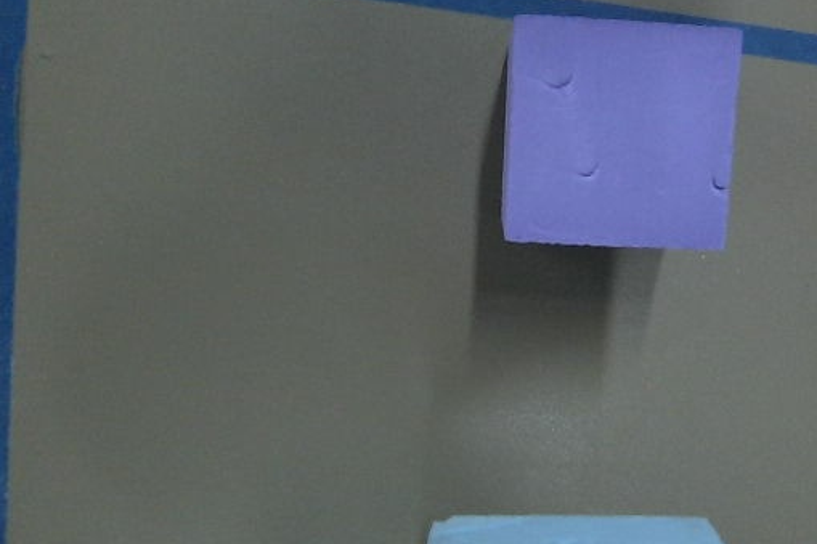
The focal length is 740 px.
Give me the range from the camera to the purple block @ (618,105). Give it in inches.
about 7.4in

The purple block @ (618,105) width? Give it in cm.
about 5.8cm

